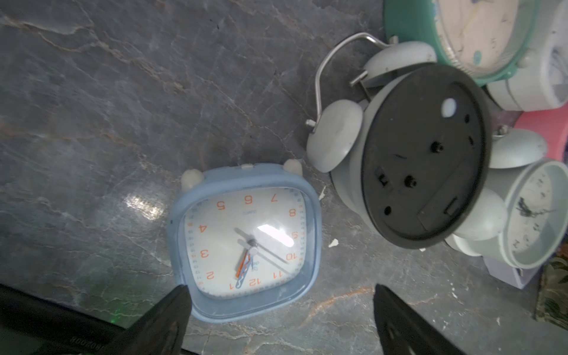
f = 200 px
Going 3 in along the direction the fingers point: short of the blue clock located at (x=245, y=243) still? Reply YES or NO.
NO
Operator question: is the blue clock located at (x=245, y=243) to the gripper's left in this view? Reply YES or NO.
YES
